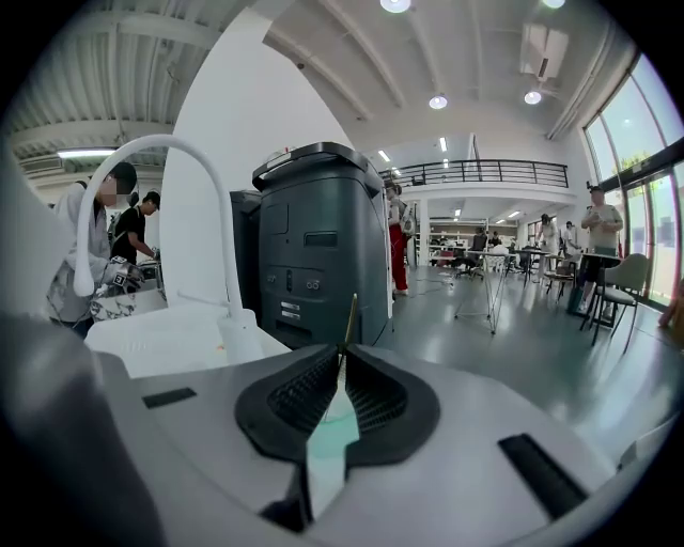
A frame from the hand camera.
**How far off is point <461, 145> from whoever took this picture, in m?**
3.691 meters

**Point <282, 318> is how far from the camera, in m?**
0.652 meters

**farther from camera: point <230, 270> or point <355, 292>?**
point <355, 292>

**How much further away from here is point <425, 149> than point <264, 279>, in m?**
3.655 meters

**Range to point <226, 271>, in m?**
0.175 meters

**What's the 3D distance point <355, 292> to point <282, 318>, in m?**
0.348 meters

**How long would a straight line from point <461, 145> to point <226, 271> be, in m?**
6.584 meters

